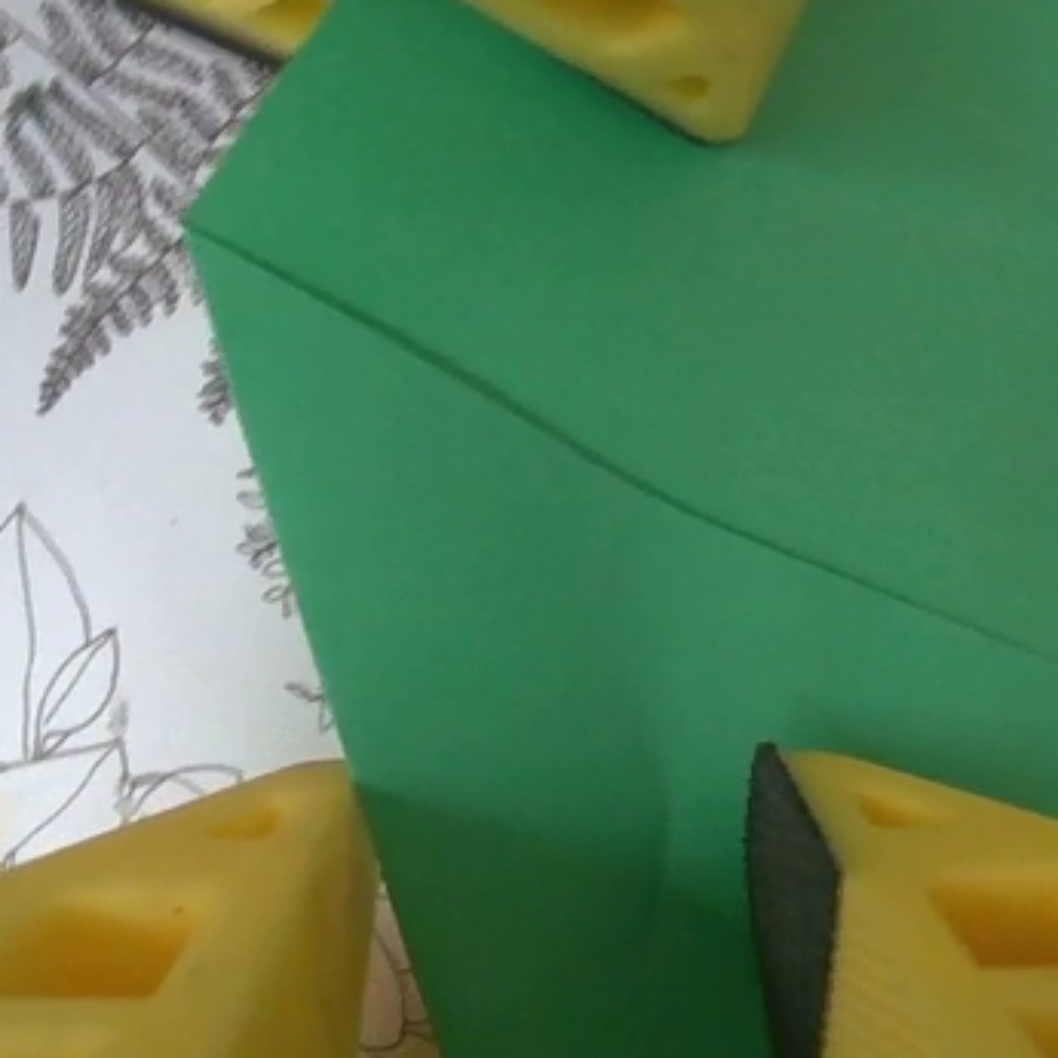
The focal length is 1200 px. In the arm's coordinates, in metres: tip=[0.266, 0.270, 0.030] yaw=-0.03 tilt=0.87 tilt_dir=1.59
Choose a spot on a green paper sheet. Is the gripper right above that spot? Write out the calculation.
Green paper sheet: pixel (673, 455)
Going straight down, the gripper lands at: (578, 821)
Error right in the image ≈ 0.010 m
Error up in the image ≈ 0.031 m
Image right, in the arm's axes = (cos(yaw), sin(yaw)) = (cos(-0.03), sin(-0.03)) = (1.000, -0.030)
Image up, in the arm's axes = (-sin(yaw), cos(yaw)) = (0.030, 1.000)
Move = error right × image right + error up × image up = 0.010 × (1.000, -0.030) + 0.031 × (0.030, 1.000) = (0.011, 0.031) m
Target = tip + move = (0.266, 0.270) + (0.011, 0.031) = (0.277, 0.301) m
Length of the move = √(0.011² + 0.031²) = 0.033 m
Lined up (within 0.02 m)? 0.033 ≥ 0.02, so no
